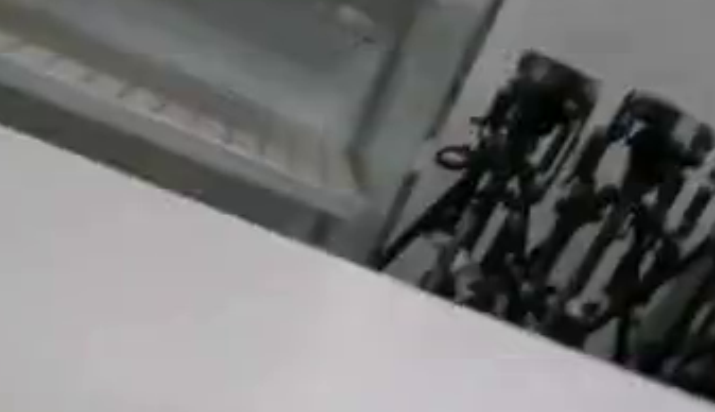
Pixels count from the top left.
Q: What is the depth value of the surface at (223, 41)?
A: 1.42 meters
Q: Which of the two, the surface at (102, 391) or the surface at (465, 238), is further from the camera?
A: the surface at (465, 238)
Q: Taking the surface at (37, 243) as the reference, how far behind it is the surface at (588, 83) in depth?
A: 0.73 meters
Q: What distance is the surface at (287, 52) from the camera at?
A: 1.44 meters
Q: If you stretched a string from the surface at (465, 238) straight to the surface at (37, 243), how long would it be?
A: 0.92 meters
Q: What distance separates the surface at (686, 128) from the camera?
A: 1.37 meters
Q: Quick check: how far is the surface at (287, 52) from the surface at (686, 128)?
A: 0.78 meters
